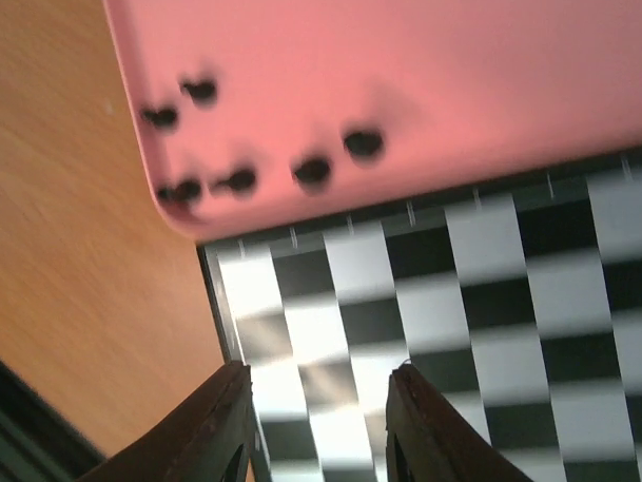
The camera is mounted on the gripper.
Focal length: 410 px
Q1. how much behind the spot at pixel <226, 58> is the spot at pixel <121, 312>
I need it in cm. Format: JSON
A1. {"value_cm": 4.4}

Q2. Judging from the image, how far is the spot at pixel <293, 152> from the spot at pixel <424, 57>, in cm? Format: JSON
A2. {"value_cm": 8.4}

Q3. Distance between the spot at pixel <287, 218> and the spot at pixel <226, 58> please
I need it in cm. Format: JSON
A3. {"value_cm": 9.9}

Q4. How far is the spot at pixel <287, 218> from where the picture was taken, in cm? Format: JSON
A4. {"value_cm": 22.7}

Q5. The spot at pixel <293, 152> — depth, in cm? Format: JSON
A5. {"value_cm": 23.2}

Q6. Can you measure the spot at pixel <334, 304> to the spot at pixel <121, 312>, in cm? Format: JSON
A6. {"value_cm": 15.4}

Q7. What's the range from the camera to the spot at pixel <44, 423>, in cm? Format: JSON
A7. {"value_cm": 31.0}

